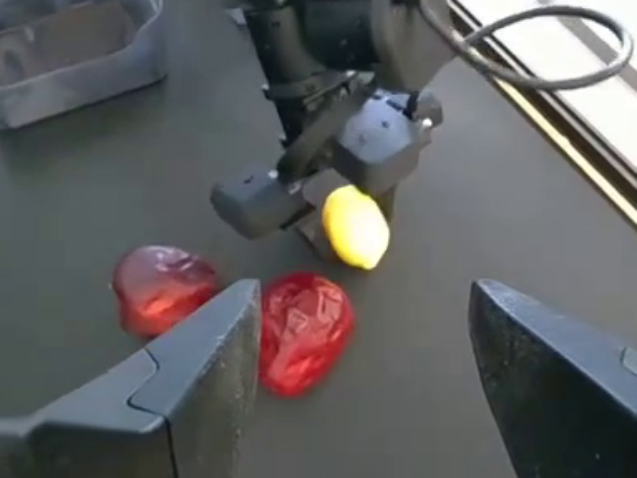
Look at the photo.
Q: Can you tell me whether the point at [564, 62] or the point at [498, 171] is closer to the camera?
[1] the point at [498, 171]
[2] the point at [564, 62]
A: 1
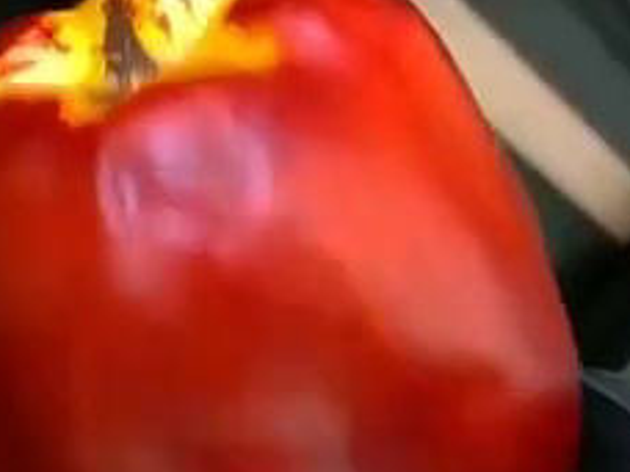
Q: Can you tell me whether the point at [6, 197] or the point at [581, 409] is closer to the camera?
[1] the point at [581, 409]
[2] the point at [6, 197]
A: 2
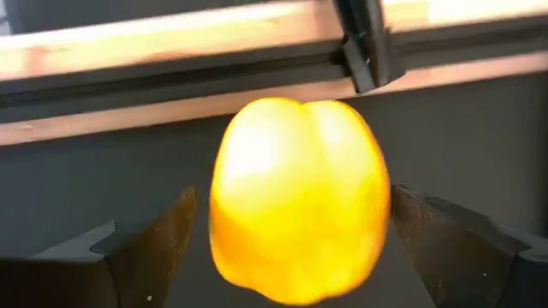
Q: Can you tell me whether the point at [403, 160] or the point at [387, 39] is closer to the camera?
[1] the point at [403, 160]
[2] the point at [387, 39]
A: 2
